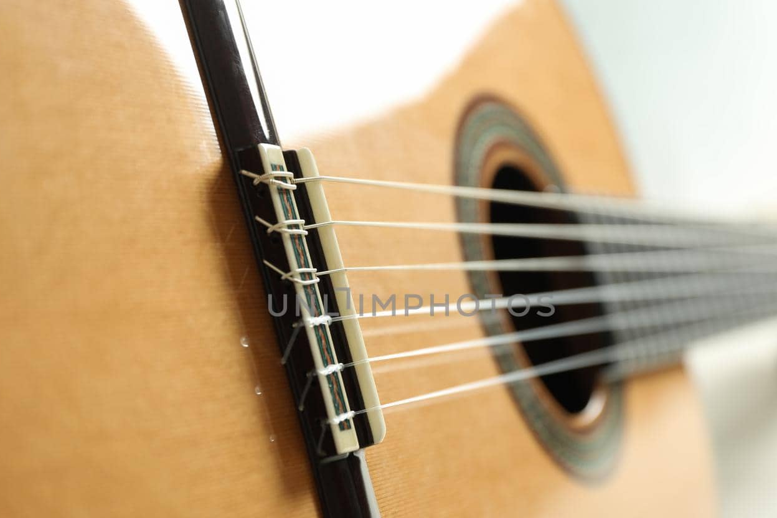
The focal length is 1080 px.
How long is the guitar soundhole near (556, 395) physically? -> Around 12.3 cm, longest side.
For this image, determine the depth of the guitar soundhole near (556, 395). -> That's 35.8 cm.
